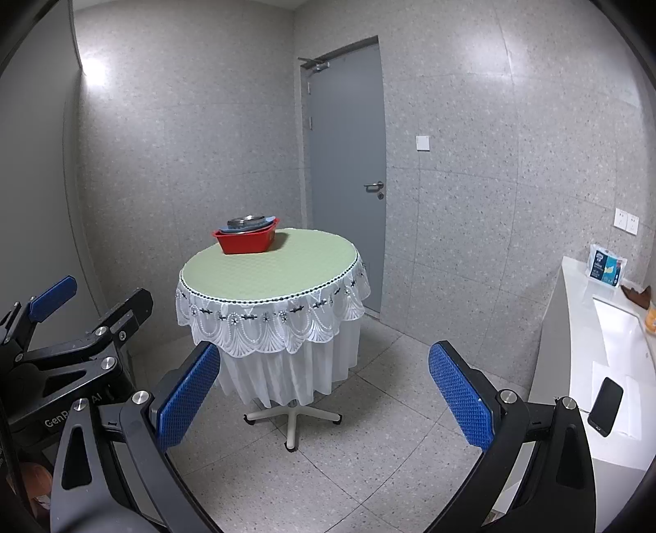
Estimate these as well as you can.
Camera-wise, the table @ x=271, y=271 or the spot at x=331, y=174, which is closer?

the table @ x=271, y=271

how far between the table @ x=271, y=271 and the spot at x=367, y=223

1.32 meters

How far is the spot at x=531, y=244 from where the picture was taken?

1.02 meters

